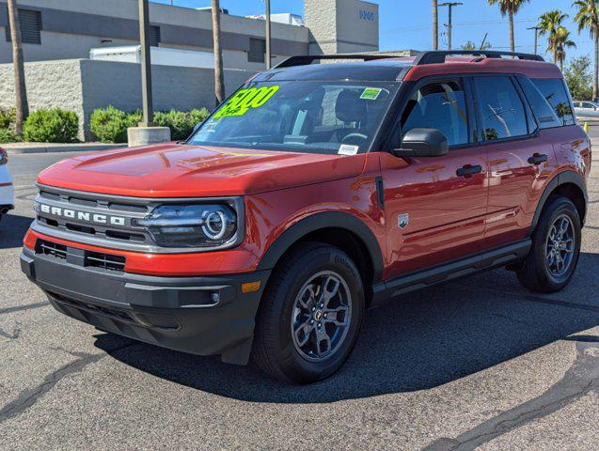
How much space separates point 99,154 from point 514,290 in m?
3.72

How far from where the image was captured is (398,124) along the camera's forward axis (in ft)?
16.0

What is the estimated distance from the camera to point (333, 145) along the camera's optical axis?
15.8ft

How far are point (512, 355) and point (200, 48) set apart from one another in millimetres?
44228

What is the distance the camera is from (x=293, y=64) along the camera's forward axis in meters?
6.36

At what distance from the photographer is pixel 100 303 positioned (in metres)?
3.95

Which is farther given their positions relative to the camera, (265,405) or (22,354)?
(22,354)

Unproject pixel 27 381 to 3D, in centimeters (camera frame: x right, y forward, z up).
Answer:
(-159, 436, -91)

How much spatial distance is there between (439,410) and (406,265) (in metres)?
1.15

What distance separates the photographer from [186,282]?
376 cm

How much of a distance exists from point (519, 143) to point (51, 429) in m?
3.99

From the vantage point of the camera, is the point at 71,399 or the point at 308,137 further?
the point at 308,137

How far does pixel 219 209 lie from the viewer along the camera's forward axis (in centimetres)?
384

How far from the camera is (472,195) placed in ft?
17.3

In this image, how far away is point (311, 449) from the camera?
3.56 meters

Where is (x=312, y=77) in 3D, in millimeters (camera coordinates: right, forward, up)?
(95, 5414, 1073)

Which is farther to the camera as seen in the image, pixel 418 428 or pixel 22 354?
pixel 22 354

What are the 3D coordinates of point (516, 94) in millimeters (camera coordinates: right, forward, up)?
(1753, 6031, 1059)

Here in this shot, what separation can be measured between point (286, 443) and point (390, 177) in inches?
72.1

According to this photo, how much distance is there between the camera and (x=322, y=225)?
166 inches

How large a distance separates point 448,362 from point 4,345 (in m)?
2.92
